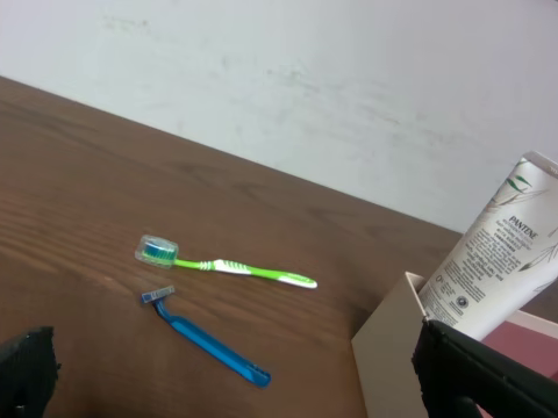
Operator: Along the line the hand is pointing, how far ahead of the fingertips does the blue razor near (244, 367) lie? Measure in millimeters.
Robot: 129
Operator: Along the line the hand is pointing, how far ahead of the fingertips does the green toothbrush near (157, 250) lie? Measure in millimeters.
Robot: 219
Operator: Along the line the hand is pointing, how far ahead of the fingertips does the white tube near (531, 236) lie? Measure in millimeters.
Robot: 128
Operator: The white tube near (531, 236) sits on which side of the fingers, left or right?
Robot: right
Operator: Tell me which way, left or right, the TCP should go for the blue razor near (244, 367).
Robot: right
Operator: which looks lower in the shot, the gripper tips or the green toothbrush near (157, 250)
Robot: the gripper tips
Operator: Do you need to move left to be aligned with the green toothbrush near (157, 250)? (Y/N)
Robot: Y
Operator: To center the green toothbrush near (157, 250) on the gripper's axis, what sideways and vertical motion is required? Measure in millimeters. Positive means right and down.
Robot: (-64, 110)
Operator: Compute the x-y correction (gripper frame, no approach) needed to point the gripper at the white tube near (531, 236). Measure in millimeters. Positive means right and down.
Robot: (186, 43)
